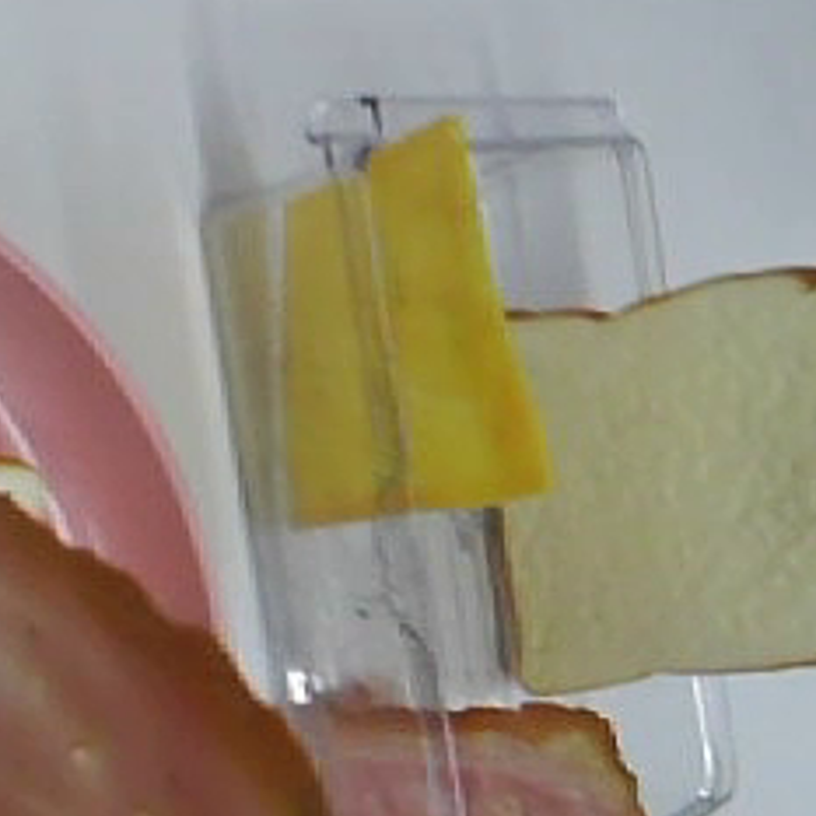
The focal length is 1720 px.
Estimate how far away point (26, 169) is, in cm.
36.2
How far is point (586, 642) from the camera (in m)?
0.466
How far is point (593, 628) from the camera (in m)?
0.465
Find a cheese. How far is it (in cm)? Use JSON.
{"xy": [411, 415], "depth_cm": 36.7}
